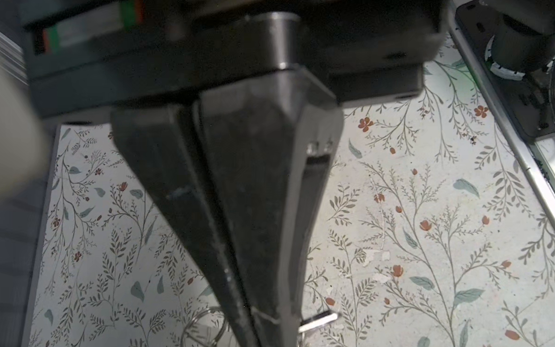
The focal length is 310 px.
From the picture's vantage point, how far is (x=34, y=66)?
76mm

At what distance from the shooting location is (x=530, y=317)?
0.958ft

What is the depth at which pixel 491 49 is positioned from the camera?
38.0cm

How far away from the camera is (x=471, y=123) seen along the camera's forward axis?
380 mm

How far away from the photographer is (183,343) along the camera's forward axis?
38.3 cm

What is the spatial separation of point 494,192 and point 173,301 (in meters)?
0.405

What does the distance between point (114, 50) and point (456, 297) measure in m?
0.357

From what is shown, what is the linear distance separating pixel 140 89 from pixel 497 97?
0.431m

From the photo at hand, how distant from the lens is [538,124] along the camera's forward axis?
1.144ft

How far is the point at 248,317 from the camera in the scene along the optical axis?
3.41 inches

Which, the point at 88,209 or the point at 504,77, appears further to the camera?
the point at 88,209

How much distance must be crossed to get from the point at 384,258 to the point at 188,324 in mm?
249

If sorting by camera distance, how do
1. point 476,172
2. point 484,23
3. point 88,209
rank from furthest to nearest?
point 88,209 > point 484,23 > point 476,172

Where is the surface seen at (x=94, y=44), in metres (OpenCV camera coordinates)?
(-0.040, -0.026, 0.069)

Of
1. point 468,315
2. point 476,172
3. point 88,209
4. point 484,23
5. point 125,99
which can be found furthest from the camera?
point 88,209

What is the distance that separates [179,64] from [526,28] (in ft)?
1.297

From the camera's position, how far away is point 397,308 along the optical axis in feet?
1.074

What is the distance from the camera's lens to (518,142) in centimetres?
35.6

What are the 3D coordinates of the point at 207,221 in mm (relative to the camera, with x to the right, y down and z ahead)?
(-17, 11, 75)

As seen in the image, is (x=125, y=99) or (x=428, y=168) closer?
(x=125, y=99)

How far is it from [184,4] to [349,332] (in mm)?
342

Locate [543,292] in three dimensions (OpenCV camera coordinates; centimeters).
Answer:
(24.8, 10.5, 29.7)

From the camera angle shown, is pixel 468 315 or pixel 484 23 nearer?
pixel 468 315
